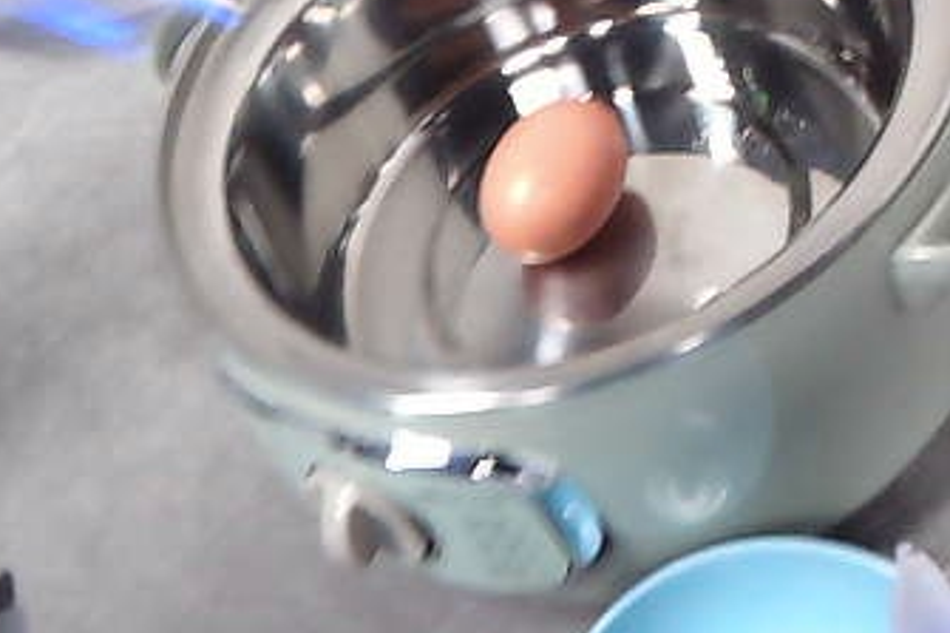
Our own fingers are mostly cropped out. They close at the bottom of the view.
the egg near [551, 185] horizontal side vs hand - Right.
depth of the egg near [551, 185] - 15.8 inches.
